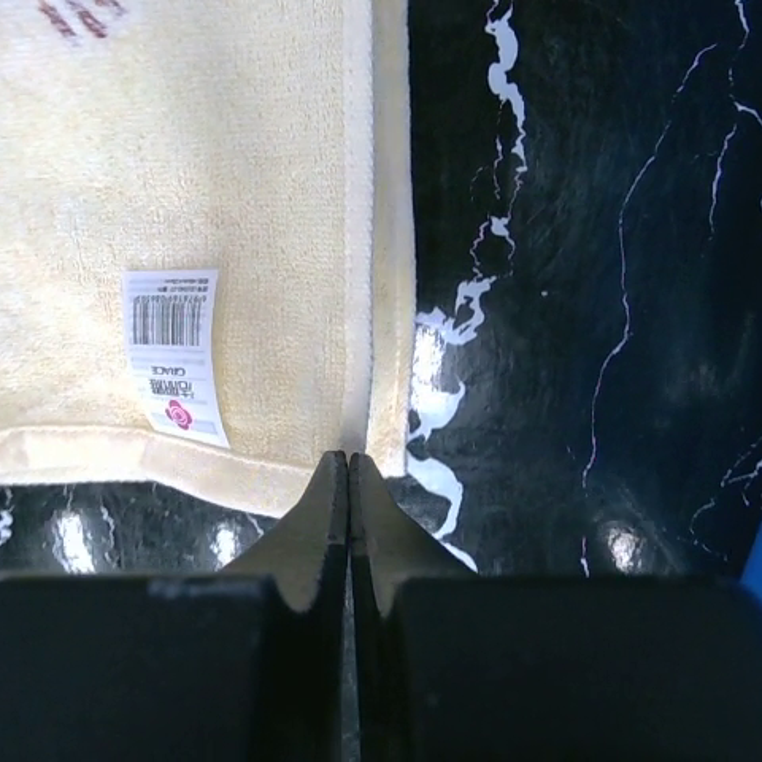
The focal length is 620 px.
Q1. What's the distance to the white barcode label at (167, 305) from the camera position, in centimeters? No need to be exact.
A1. The estimated depth of the white barcode label at (167, 305) from the camera is 18 centimeters.

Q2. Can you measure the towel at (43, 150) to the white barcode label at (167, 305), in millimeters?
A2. As the crow flies, the towel at (43, 150) to the white barcode label at (167, 305) is 52 millimeters.

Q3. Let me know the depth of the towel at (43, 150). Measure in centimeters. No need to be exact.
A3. The distance between the lens and the towel at (43, 150) is 17 centimeters.

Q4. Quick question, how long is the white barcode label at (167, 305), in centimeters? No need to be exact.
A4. Along its longest axis, the white barcode label at (167, 305) measures 5 centimeters.

